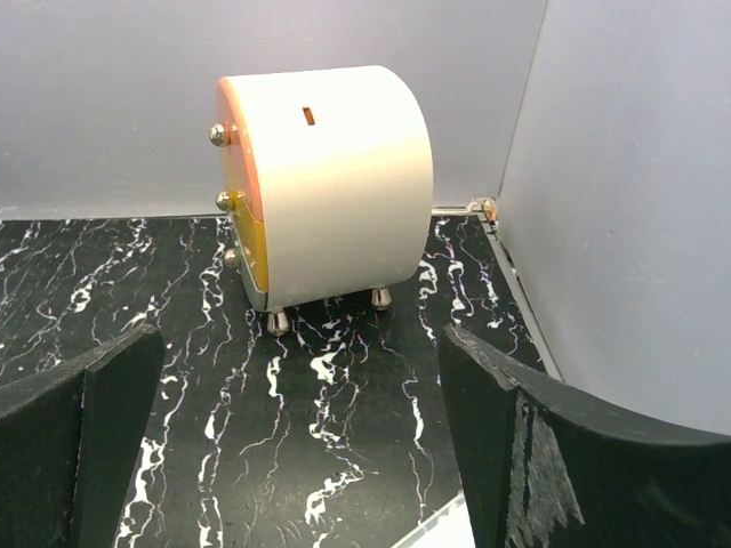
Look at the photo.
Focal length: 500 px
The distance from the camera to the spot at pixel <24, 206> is 72 cm.
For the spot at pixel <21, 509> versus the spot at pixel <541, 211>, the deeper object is the spot at pixel <541, 211>.
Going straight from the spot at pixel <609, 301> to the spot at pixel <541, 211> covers 18 cm.
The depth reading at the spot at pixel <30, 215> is 71 cm.
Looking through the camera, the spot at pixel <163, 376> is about 50 cm away.
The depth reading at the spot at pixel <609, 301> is 48 cm.
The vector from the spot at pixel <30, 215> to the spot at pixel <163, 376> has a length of 42 cm.
